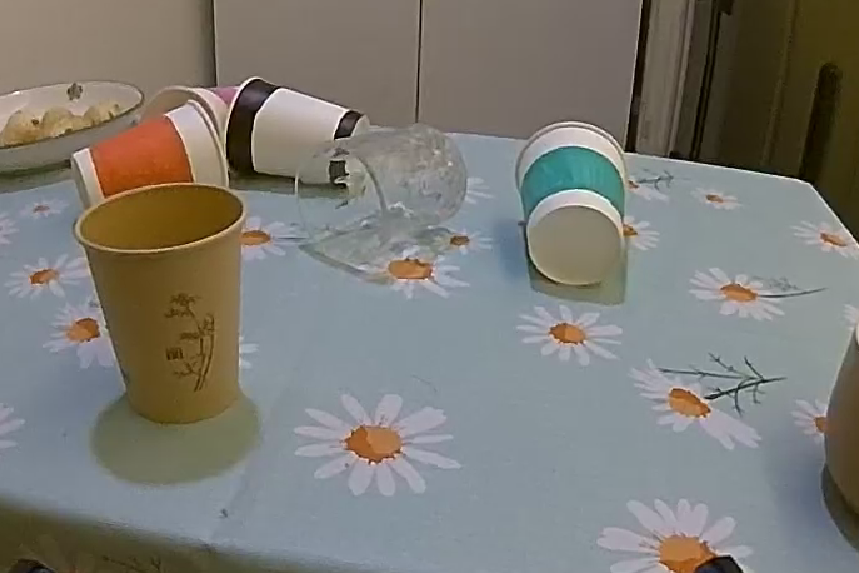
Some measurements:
- Before I do anything, I need to know how wide the brown paper cup near (151, 320) is.
(A) 0.057 m
(B) 0.031 m
(C) 0.103 m
- A
- Say how far the suitcase near (798, 60) is from the orange cup near (173, 145).
(A) 4.887 m
(B) 2.310 m
(C) 1.092 m
- C
- Depth estimate for the suitcase near (798, 60), please.
(A) 1.070 m
(B) 2.047 m
(C) 3.916 m
- A
- How far does the brown paper cup near (151, 320) extend at its longest?
(A) 0.828 m
(B) 0.106 m
(C) 0.210 m
(D) 0.417 m
- B
